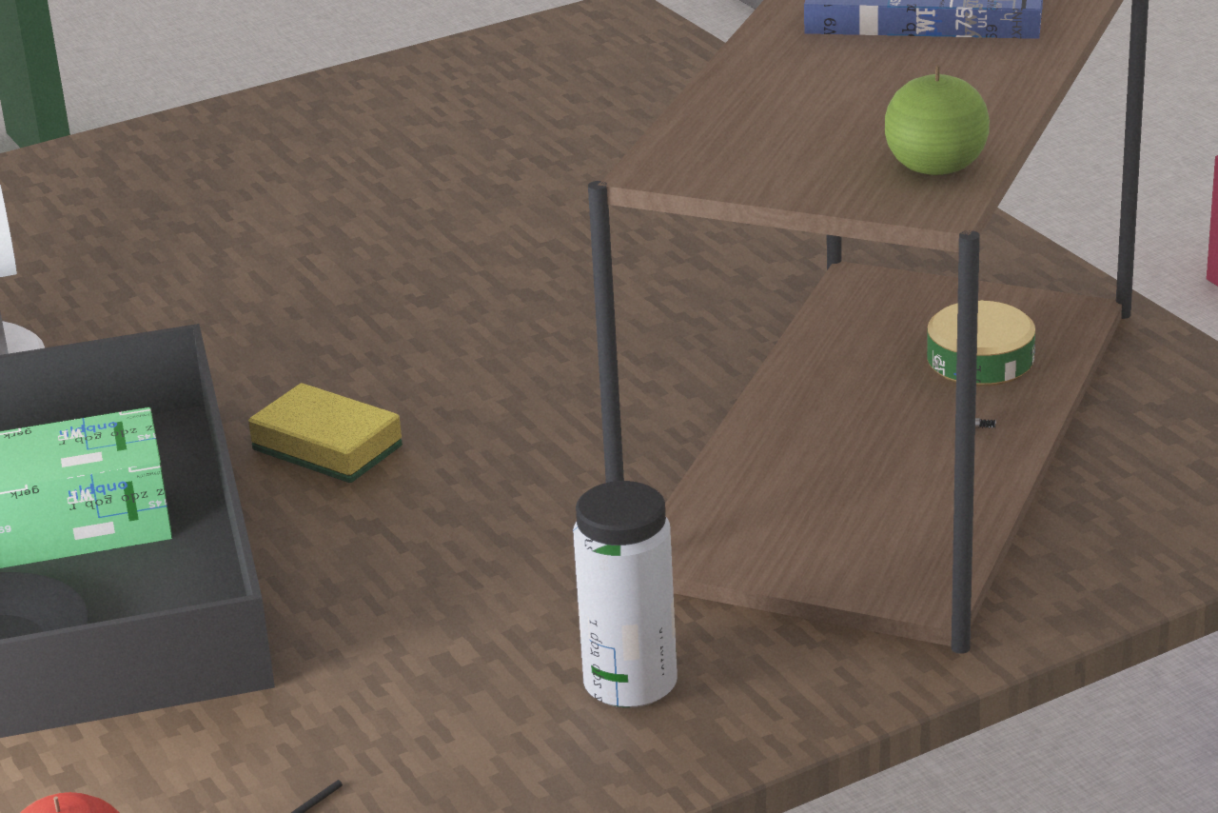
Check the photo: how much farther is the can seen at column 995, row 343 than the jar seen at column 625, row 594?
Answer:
approx. 0.35 metres
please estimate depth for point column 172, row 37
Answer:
approx. 5.03 metres
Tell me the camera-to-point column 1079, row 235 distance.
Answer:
approx. 4.15 metres
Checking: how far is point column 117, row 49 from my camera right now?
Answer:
approx. 4.99 metres
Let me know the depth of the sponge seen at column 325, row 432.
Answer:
approx. 2.05 metres
